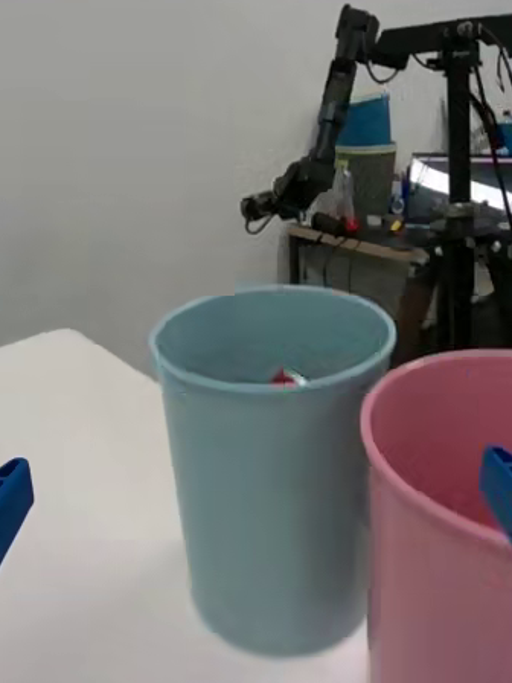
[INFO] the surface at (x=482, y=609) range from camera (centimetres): 24.6
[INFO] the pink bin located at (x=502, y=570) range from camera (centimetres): 23.1
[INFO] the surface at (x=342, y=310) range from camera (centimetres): 45.6
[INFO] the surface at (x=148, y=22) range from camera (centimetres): 148.4
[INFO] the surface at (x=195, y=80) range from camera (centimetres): 161.6
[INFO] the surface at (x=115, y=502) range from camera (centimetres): 59.3
